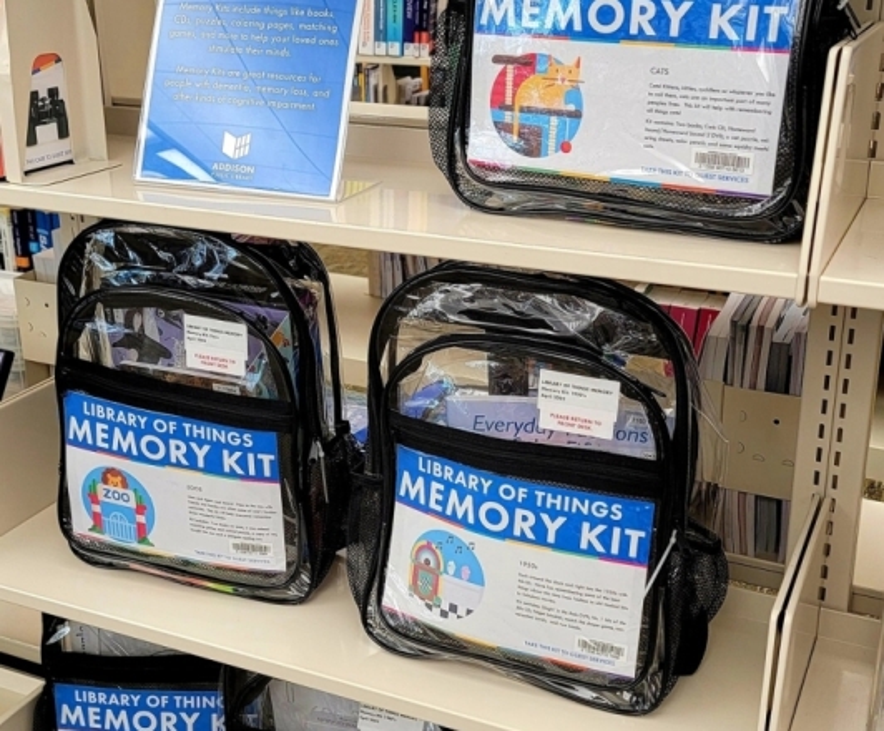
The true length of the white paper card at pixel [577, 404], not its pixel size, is 0.3 ft.
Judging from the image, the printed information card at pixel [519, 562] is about 0.9 ft long.
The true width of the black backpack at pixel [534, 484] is 1.2 ft.
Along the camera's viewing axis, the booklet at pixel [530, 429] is 5.6 ft out.
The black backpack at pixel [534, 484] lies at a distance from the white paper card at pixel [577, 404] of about 0.3 ft.
